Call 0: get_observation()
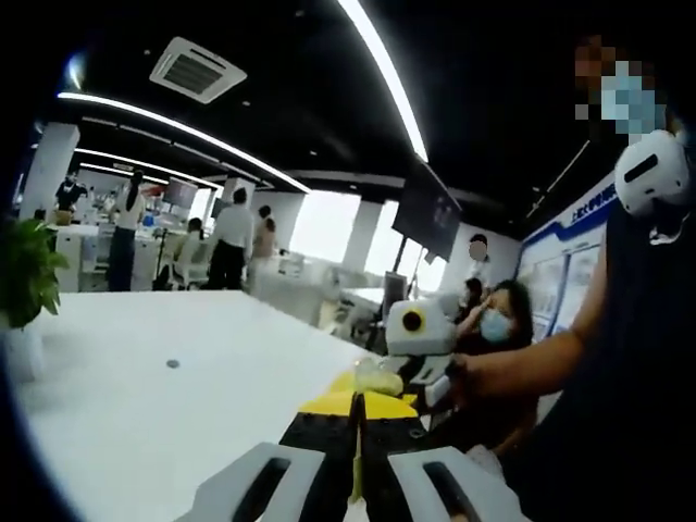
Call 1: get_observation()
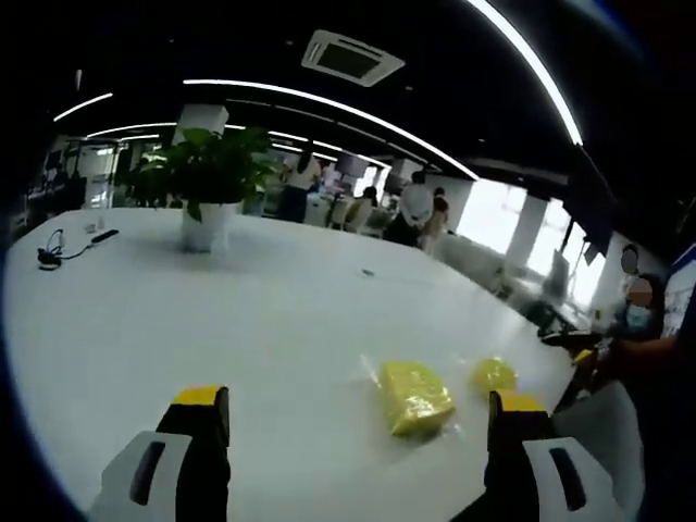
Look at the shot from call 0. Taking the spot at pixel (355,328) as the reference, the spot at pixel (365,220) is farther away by 7.5 feet.
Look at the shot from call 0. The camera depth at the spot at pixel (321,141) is 9.8 feet.
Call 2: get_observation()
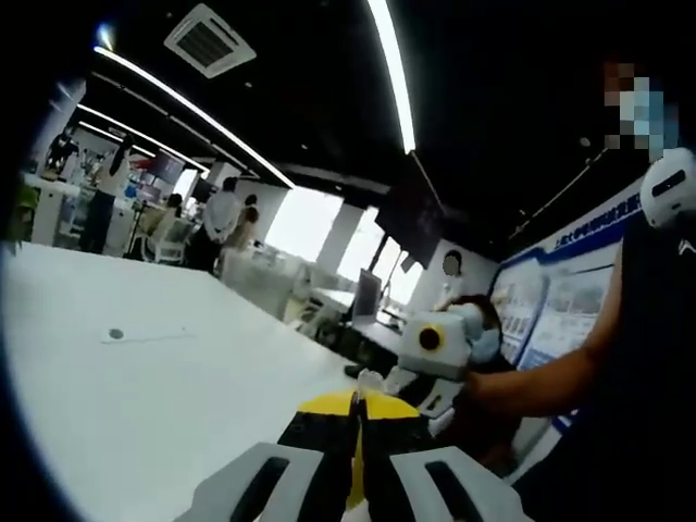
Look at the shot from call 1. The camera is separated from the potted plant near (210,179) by 1.3 feet.
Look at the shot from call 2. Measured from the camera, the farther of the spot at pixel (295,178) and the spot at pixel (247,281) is the spot at pixel (295,178).
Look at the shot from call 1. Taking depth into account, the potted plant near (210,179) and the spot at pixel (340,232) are 2.5 feet apart.
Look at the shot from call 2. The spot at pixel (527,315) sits 6.3 feet from the camera.
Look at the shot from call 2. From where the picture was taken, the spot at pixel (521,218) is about 8.6 feet away.
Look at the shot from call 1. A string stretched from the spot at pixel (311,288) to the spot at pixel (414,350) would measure 0.8 feet.
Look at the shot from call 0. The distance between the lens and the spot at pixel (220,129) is 8.7 feet.
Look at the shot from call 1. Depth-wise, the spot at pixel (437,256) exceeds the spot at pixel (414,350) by 3.3 feet.
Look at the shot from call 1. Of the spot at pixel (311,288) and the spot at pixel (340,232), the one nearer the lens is the spot at pixel (311,288).
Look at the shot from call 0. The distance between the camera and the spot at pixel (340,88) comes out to 5.8 feet.
